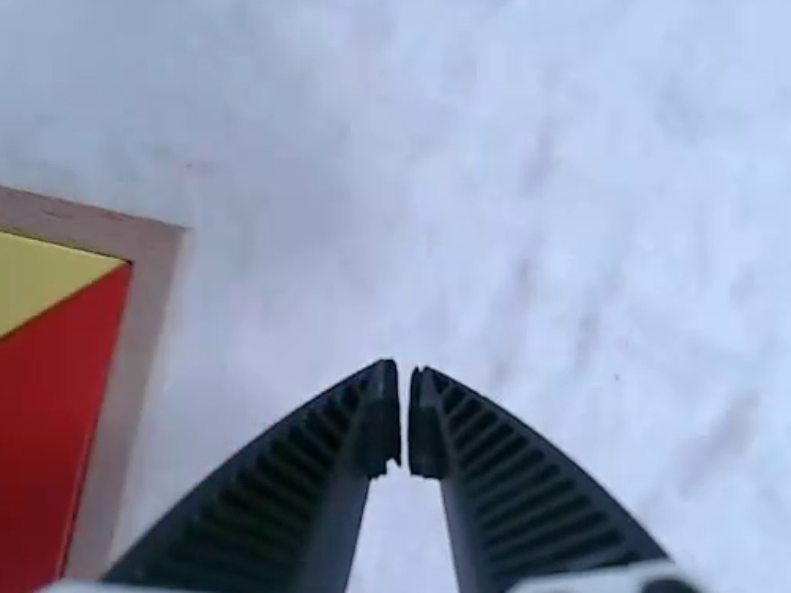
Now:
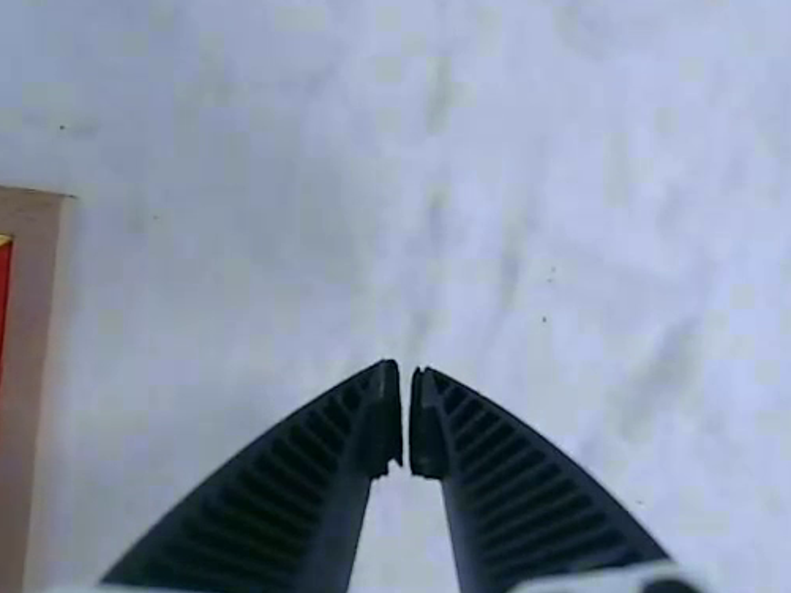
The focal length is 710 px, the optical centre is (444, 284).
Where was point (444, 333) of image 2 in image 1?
[522, 385]
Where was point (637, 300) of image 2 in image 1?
[703, 369]
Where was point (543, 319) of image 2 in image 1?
[615, 379]
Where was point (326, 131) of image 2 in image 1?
[430, 187]
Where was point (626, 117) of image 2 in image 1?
[706, 199]
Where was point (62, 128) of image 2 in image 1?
[187, 163]
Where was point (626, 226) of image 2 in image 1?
[698, 299]
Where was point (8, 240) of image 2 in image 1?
[128, 263]
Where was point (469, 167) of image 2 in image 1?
[559, 232]
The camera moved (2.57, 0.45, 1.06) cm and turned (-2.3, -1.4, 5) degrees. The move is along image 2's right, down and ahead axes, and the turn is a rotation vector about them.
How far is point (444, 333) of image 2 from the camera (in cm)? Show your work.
In image 1: (522, 385)
Lens distortion: small
Without the rotation = (522, 385) rotated by (2.3, 1.4, -5) degrees = (546, 348)
Shift in x = 546 - 444 = 102 px
Pixels from centre = 546 - 444 = 102 px
Depth = (focal length · move right - pixels from centre · move ahead) / shift = (710 · 2.57 - 102 · 1.06) / 102 = (1824.7 - 108.12) / 102 = 1716.58 / 102 = 16.8 cm
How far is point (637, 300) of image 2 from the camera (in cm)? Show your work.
In image 1: (703, 369)
Lens distortion: small
Without the rotation = (703, 369) rotated by (2.3, 1.4, -5) degrees = (727, 317)
Shift in x = 727 - 637 = 90 px
Pixels from centre = 727 - 444 = 283 px
Depth = (focal length · move right - pixels from centre · move ahead) / shift = (710 · 2.57 - 283 · 1.06) / 90 = (1824.7 - 299.98) / 90 = 1524.72 / 90 = 16.9 cm
